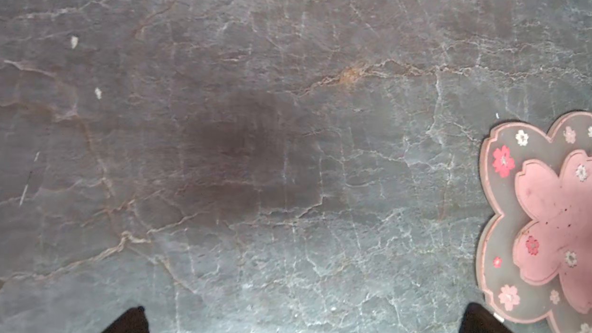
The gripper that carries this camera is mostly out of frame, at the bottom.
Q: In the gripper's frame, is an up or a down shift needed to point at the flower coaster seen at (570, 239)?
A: down
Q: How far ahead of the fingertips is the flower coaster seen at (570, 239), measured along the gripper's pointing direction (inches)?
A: 4.1 inches
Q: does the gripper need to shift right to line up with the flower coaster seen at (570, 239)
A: yes
